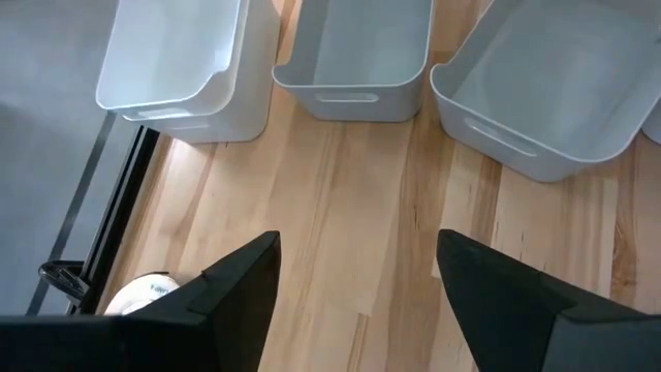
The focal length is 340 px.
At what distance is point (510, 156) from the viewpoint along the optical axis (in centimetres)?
27.5

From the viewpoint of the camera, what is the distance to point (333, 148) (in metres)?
0.360

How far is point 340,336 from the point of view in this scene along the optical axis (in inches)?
12.09

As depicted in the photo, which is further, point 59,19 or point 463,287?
point 59,19

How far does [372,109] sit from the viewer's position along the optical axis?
1.043 ft

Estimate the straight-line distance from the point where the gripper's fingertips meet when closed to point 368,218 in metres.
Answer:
0.221

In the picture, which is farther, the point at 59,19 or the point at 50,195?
the point at 59,19

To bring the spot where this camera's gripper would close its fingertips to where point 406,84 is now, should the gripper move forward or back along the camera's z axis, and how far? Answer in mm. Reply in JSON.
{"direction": "forward", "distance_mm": 160}

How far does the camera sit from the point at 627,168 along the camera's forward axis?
0.904 feet

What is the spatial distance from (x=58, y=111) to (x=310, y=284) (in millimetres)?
2179

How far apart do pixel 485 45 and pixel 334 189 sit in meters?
0.211

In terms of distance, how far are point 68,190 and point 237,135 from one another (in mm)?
1760

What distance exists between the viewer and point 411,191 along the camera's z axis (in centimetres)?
32.3

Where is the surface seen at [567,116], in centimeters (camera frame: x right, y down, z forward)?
(21.2, -6.6, 29.9)

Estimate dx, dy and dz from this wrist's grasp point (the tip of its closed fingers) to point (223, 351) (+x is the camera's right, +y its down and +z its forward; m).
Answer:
(-0.031, 0.012, -0.047)

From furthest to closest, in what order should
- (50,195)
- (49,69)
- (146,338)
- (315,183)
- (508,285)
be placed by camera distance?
1. (49,69)
2. (50,195)
3. (315,183)
4. (508,285)
5. (146,338)

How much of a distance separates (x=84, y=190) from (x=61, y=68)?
83.0 cm

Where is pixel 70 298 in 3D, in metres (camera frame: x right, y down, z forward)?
(-0.310, 0.129, 0.391)

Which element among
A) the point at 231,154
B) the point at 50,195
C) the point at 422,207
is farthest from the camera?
the point at 50,195

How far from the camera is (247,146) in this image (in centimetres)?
39.3

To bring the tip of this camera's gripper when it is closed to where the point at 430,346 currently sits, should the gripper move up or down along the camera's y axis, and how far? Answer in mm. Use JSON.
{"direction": "down", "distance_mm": 116}

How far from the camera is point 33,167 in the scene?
1.775 meters

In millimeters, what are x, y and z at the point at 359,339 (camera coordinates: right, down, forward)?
(24, 136, 302)

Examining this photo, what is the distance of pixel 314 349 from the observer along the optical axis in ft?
1.020

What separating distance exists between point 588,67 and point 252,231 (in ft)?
1.193

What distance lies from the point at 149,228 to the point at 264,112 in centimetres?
19.9

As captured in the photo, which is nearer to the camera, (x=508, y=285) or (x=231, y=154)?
(x=508, y=285)
